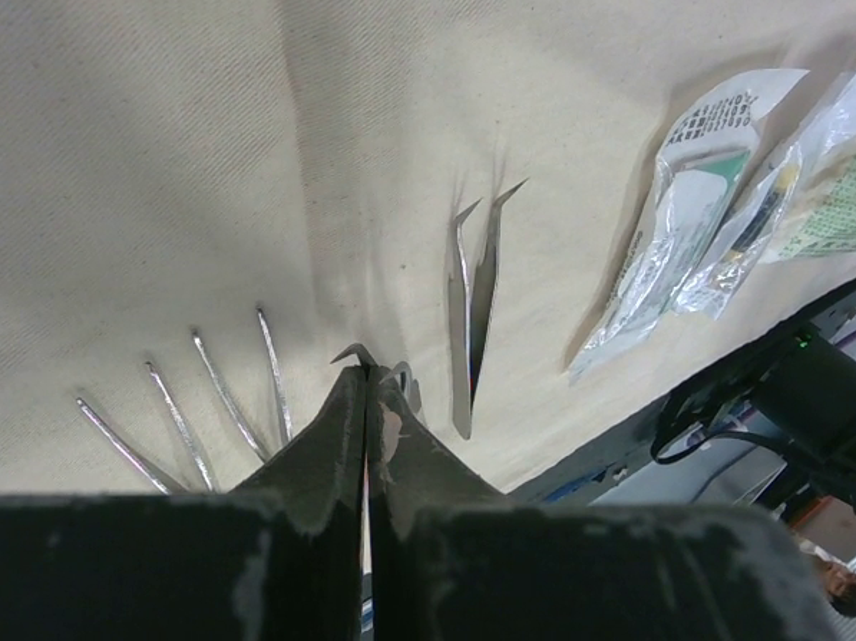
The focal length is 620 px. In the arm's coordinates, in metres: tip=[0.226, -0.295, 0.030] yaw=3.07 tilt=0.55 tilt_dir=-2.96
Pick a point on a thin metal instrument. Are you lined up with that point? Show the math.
Thin metal instrument: at (214, 376)
Where the gripper would land: (332, 333)
Offset right in the picture ≈ -0.032 m
Offset up in the picture ≈ 0.003 m
Picture right, in the arm's axes = (cos(yaw), sin(yaw)) = (cos(3.07), sin(3.07)) = (-0.997, 0.072)
Picture up, in the arm's axes = (-sin(yaw), cos(yaw)) = (-0.072, -0.997)
Move = offset right · picture right + offset up · picture up = -0.032 · (-0.997, 0.072) + 0.003 · (-0.072, -0.997) = (0.032, -0.005) m
New position = tip + move = (0.226, -0.295) + (0.032, -0.005) = (0.258, -0.300) m
Length of the move = √(0.032² + (-0.005)²) = 0.032 m
Lined up (within 0.02 m)? 0.032 ≥ 0.02, so no
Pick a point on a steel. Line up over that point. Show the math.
Steel: at (155, 478)
Where the gripper would land: (332, 333)
Offset right in the picture ≈ -0.053 m
Offset up in the picture ≈ -0.026 m
Picture right, in the arm's axes = (cos(yaw), sin(yaw)) = (cos(3.07), sin(3.07)) = (-0.997, 0.072)
Picture up, in the arm's axes = (-sin(yaw), cos(yaw)) = (-0.072, -0.997)
Move = offset right · picture right + offset up · picture up = -0.053 · (-0.997, 0.072) + (-0.026) · (-0.072, -0.997) = (0.055, 0.022) m
New position = tip + move = (0.226, -0.295) + (0.055, 0.022) = (0.281, -0.273) m
Length of the move = √(0.055² + 0.022²) = 0.059 m
Lined up to begin with (within 0.02 m)? 0.059 ≥ 0.02, so no
